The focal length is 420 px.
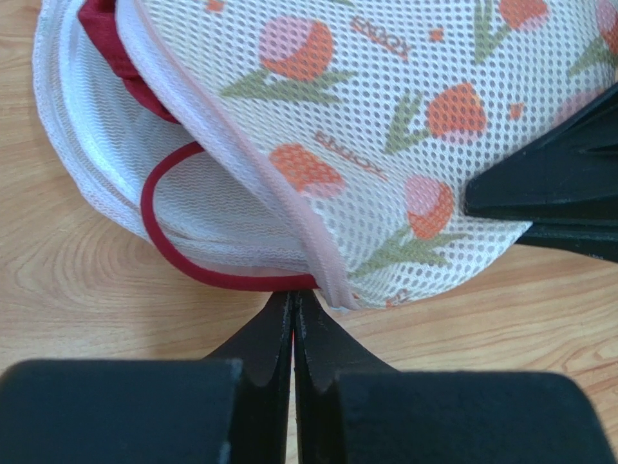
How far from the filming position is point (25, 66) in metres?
0.16

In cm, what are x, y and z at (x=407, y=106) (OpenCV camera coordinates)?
(3.1, -3.9, 13.1)

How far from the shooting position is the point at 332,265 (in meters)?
0.10

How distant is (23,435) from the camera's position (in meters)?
0.03

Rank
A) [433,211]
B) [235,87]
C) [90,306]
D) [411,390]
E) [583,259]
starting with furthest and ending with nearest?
[583,259] → [90,306] → [433,211] → [235,87] → [411,390]

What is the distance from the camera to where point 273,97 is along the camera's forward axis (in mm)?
112

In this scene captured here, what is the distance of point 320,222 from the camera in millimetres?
105

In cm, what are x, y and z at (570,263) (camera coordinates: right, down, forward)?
(14.4, 1.7, 23.4)

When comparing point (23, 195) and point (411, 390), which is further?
point (23, 195)

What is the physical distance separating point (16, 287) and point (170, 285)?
0.05 metres

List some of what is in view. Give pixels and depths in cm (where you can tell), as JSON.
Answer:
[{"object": "bag", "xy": [380, 116], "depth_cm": 12.6}, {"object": "dark red bra", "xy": [105, 29]}]

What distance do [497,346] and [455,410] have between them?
20.1 centimetres

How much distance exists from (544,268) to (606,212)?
11.4 cm

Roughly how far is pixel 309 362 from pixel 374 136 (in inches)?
2.85

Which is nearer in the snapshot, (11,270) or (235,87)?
(235,87)

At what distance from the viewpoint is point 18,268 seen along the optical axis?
14.6 centimetres

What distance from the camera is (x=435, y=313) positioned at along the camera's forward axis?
0.20 meters

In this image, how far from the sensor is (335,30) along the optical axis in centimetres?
12.3
